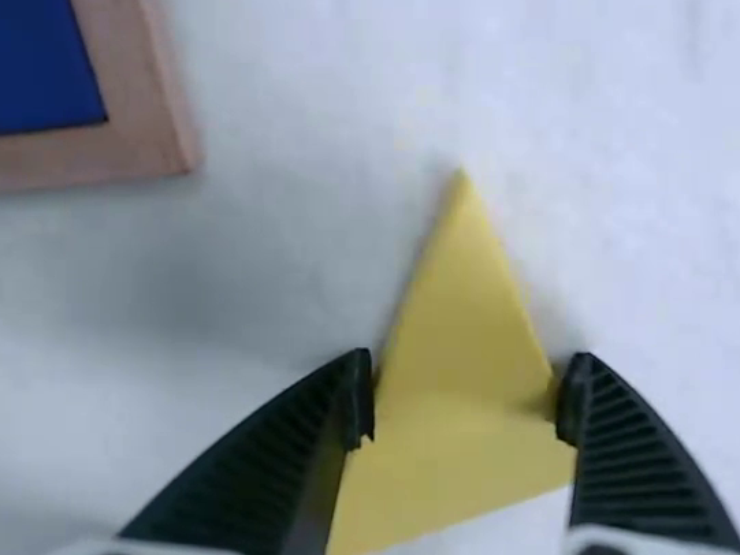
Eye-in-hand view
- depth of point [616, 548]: 7.3 cm
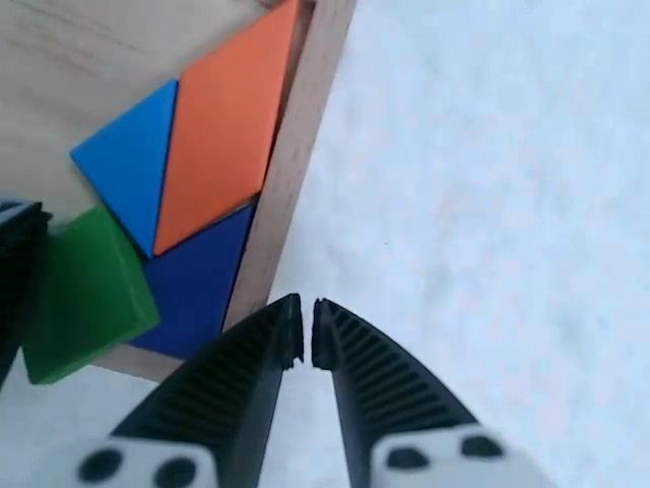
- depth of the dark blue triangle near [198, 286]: 12.6 cm
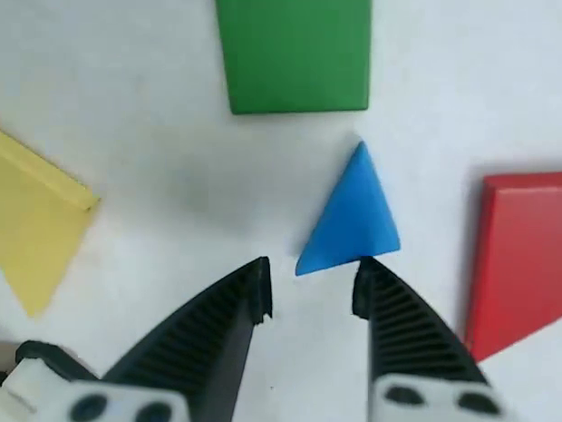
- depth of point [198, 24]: 10.7 cm
